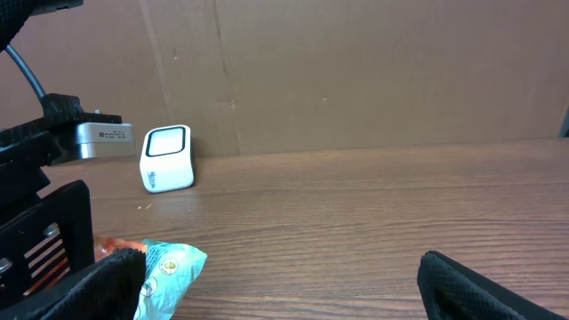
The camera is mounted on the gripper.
Prompt: Estimate the straight-line distance from the gripper tips to the teal packet.
Response: 142 mm.

